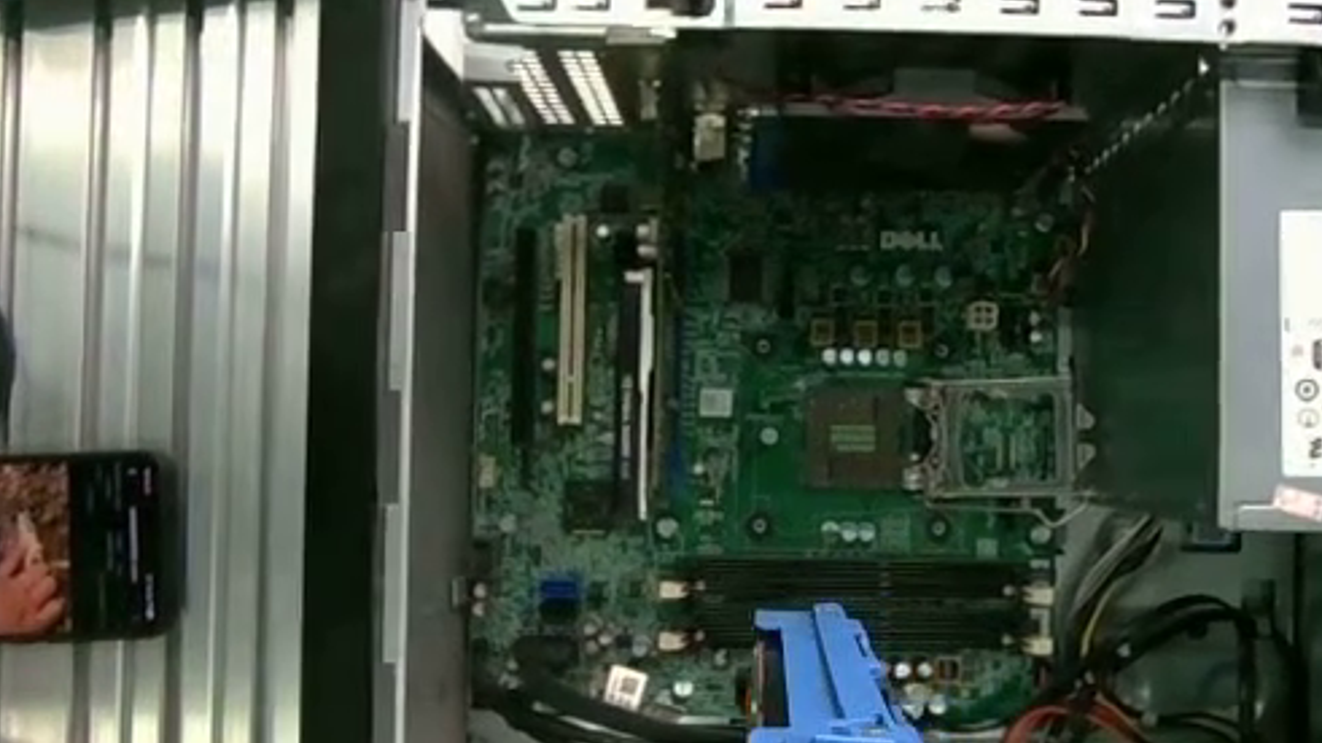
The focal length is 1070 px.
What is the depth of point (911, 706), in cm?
43.4
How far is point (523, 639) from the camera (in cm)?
43.1
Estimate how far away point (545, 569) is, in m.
0.45
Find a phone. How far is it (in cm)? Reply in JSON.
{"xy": [33, 550], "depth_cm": 44.7}
